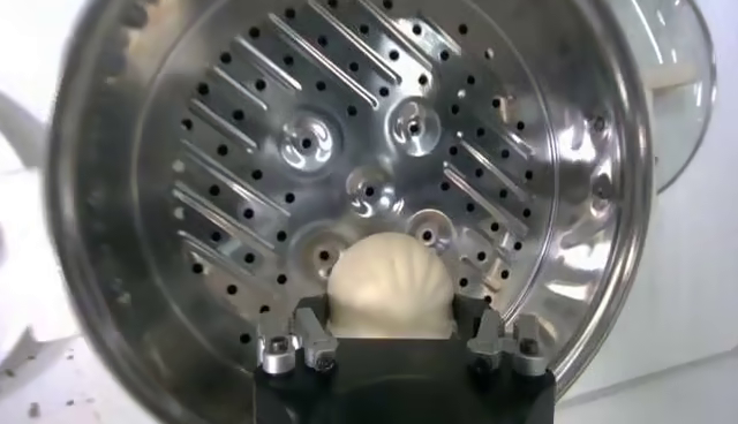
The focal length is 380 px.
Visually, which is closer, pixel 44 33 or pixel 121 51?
pixel 121 51

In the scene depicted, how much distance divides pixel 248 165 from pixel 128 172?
6.3cm

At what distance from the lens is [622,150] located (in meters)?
0.22

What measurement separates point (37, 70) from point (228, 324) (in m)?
0.29

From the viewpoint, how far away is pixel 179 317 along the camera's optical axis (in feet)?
0.69

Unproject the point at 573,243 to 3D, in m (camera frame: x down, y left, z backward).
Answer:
(0.020, -0.135, -0.253)

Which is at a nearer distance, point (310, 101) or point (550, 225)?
point (310, 101)

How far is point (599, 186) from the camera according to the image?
0.787ft

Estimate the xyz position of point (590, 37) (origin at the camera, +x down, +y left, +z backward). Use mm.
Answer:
(-97, -120, -206)

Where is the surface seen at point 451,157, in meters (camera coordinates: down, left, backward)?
(-0.039, -0.054, -0.260)

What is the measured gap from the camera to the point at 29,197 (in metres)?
0.32

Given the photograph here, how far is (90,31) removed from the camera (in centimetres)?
15.0

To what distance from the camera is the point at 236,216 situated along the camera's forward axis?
233 mm

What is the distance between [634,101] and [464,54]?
106 mm

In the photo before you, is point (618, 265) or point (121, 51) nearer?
point (121, 51)

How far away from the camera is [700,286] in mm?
510

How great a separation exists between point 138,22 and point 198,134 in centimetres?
6.6

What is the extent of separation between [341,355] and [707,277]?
59.2 cm

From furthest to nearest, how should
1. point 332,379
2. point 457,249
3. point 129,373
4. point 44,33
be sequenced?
point 44,33 → point 457,249 → point 129,373 → point 332,379

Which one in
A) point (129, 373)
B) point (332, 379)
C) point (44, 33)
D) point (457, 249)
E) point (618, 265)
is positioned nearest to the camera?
point (332, 379)

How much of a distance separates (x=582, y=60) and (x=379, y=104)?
0.12 m

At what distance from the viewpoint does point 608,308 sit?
20.8 centimetres

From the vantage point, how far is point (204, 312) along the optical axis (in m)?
0.22
